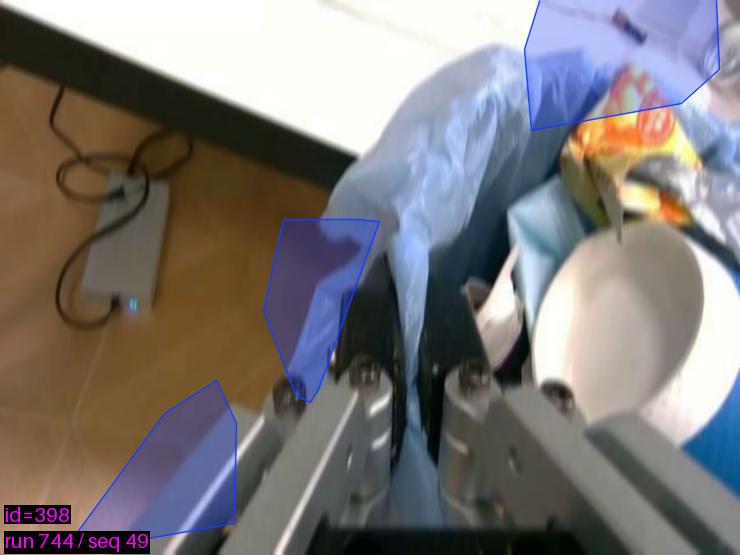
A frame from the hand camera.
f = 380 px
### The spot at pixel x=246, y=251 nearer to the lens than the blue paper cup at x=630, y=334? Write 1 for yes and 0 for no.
0

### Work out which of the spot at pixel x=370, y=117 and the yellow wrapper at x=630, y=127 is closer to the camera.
the yellow wrapper at x=630, y=127

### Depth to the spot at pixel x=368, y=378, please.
8.8 centimeters

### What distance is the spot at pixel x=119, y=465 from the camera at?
75.3 centimeters

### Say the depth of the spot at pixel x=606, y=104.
14.5 centimeters

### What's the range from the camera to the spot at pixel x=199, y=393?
85.1 centimeters

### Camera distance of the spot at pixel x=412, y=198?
11.6 centimeters

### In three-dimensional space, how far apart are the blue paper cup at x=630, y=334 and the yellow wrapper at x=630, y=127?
6.5 centimeters

